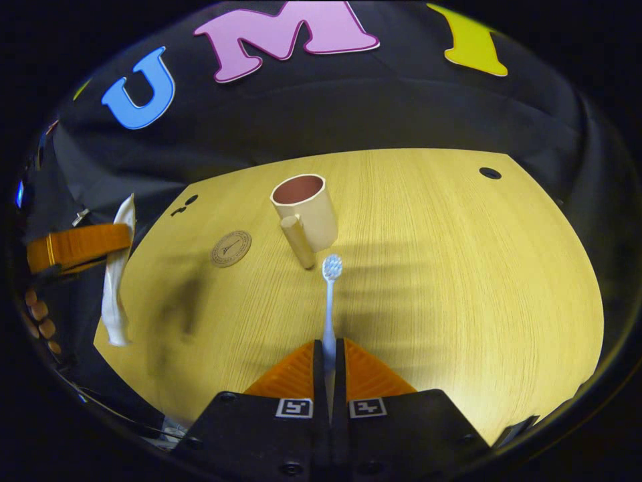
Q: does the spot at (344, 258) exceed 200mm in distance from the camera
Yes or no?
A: Yes
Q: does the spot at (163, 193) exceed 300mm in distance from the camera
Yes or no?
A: Yes
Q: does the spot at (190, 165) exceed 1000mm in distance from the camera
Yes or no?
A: No
